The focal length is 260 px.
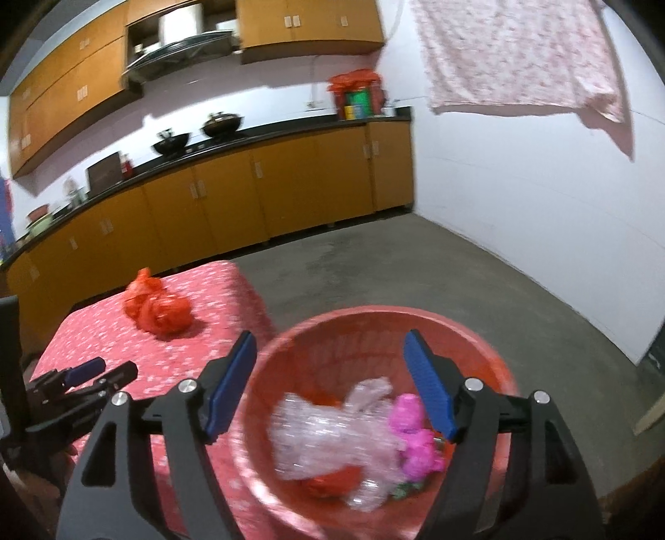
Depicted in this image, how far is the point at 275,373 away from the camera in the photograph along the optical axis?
0.27m

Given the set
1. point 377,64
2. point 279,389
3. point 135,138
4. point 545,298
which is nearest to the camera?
point 279,389

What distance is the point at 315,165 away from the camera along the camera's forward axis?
1.54m

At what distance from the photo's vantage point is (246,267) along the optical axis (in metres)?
1.56

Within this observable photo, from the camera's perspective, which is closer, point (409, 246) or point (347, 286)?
point (347, 286)

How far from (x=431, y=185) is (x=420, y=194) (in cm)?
15.3

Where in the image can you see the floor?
(416, 266)

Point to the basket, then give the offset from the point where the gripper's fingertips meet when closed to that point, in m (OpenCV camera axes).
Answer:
[467,335], offset (0.152, 0.035, 0.124)

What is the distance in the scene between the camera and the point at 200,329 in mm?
320

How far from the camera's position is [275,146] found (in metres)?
1.41

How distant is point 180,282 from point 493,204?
56.17 inches

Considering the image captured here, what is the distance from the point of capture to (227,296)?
391 mm

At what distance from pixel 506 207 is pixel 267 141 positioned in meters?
1.42

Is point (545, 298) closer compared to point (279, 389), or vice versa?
point (279, 389)

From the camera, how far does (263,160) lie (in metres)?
1.43

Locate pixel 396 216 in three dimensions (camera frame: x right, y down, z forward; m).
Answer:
(0.509, -0.436, 1.939)

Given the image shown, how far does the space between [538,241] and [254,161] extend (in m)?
1.63

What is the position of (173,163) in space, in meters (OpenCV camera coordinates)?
(-0.967, -0.665, 1.234)

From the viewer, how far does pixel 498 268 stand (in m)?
1.16
